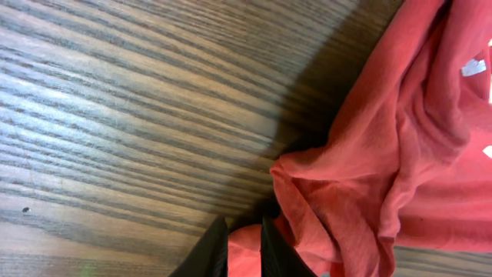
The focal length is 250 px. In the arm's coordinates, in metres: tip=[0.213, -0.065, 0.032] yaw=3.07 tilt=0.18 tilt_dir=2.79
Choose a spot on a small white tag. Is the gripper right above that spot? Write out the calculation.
Small white tag: at (473, 68)
Where the gripper would land: (229, 158)
Offset right in the picture ≈ 0.123 m
Offset up in the picture ≈ 0.048 m
Picture right, in the arm's axes = (cos(yaw), sin(yaw)) = (cos(3.07), sin(3.07)) = (-0.997, 0.072)
Picture up, in the arm's axes = (-sin(yaw), cos(yaw)) = (-0.072, -0.997)
Move = offset right × picture right + offset up × picture up = 0.123 × (-0.997, 0.072) + 0.048 × (-0.072, -0.997) = (-0.126, -0.039) m
Goal = tip + move = (0.213, -0.065) + (-0.126, -0.039) = (0.087, -0.104) m
Length of the move = √((-0.126)² + (-0.039)²) = 0.132 m
Lined up (within 0.02 m)? 0.132 ≥ 0.02, so no
